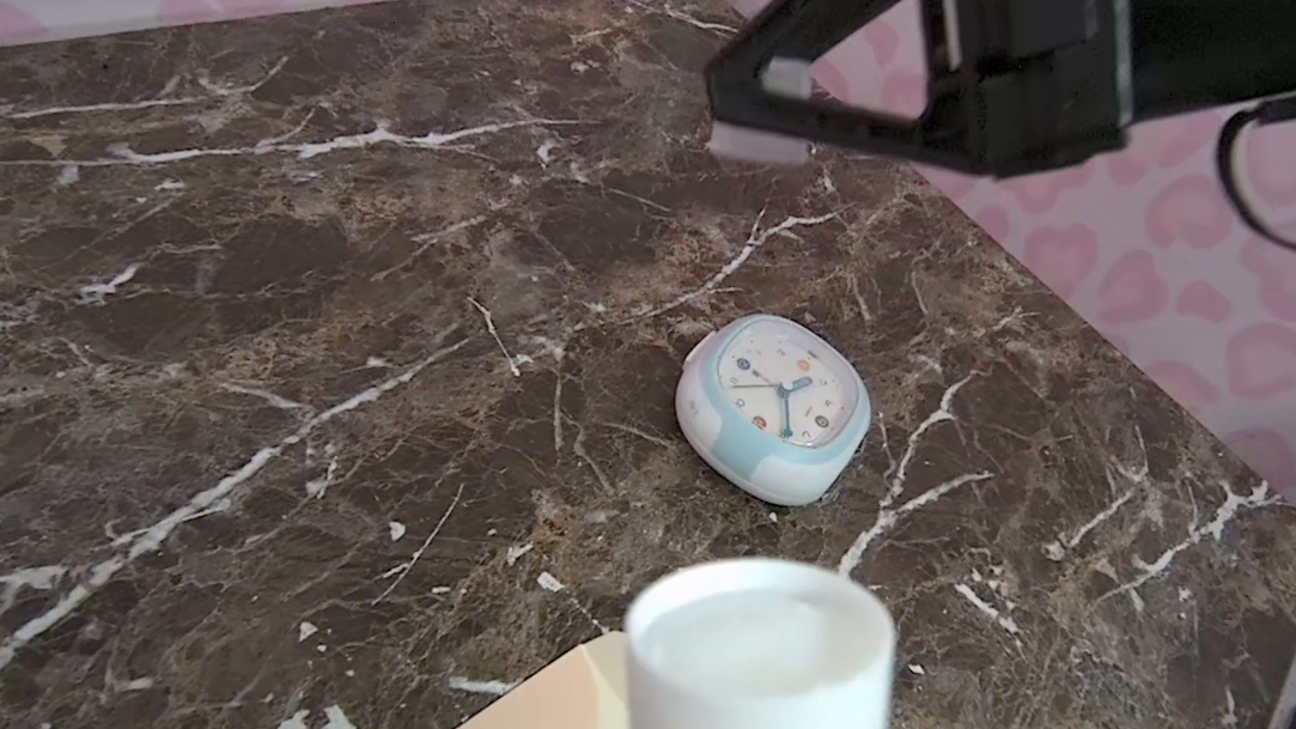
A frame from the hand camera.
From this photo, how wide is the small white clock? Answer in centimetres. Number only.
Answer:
9.6
